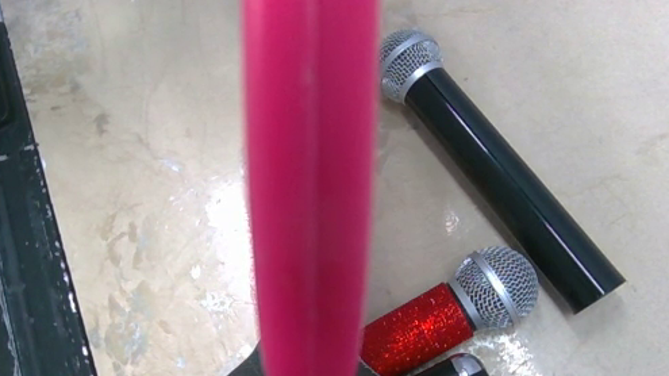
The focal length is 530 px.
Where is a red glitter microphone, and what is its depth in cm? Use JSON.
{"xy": [491, 291], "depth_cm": 30.6}
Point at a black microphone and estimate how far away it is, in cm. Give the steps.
Pixel: (416, 81)
Edge pixels: (387, 39), (595, 300)
Apparent size = sqrt((595 - 387)^2 + (300 - 39)^2) = 334 px
Physical size: about 22.1 cm
Depth = focal length * physical size / apparent size = 530 * 22.1 / 334 = 35.1 cm
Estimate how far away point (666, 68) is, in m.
0.358
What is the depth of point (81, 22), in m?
0.527
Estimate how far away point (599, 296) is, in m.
0.308
